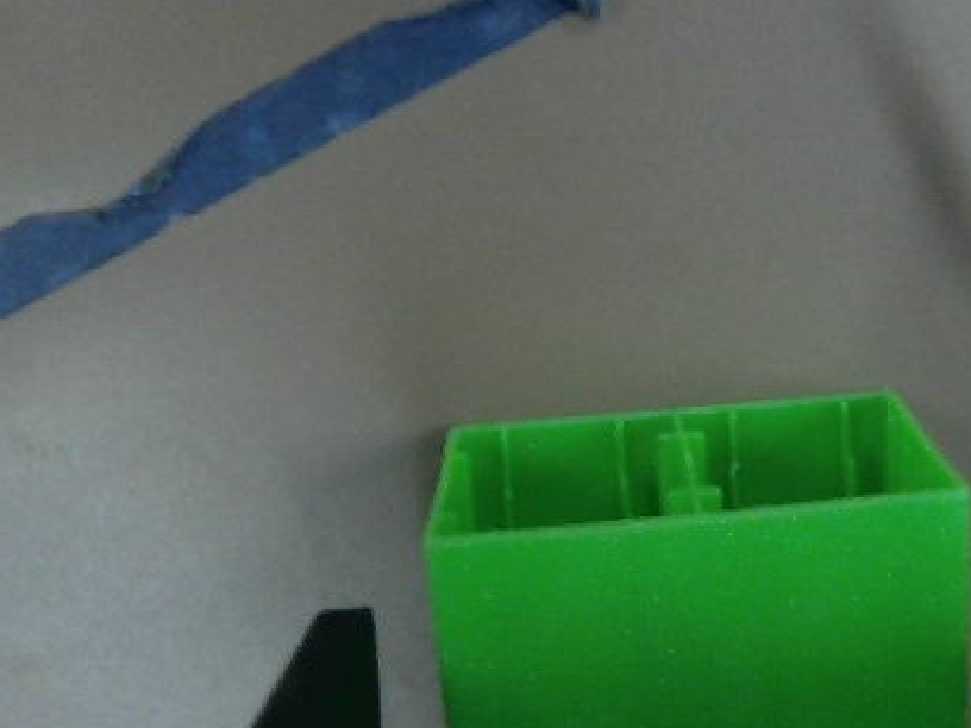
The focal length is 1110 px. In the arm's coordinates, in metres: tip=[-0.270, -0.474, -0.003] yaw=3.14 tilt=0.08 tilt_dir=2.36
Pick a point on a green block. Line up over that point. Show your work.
Green block: pixel (693, 600)
Spot straight below the gripper: (707, 629)
Offset right in the picture ≈ -0.005 m
Offset up in the picture ≈ 0.021 m
Picture right, in the arm's axes = (cos(yaw), sin(yaw)) = (cos(3.14), sin(3.14)) = (-1.000, 0.002)
Picture up, in the arm's axes = (-sin(yaw), cos(yaw)) = (-0.002, -1.000)
Move = offset right × picture right + offset up × picture up = -0.005 × (-1.000, 0.002) + 0.021 × (-0.002, -1.000) = (0.005, -0.021) m
New position = tip + move = (-0.270, -0.474) + (0.005, -0.021) = (-0.265, -0.495) m
Length of the move = √(0.005² + (-0.021)²) = 0.022 m
Lined up before moving (within 0.02 m)? 0.022 ≥ 0.02, so no
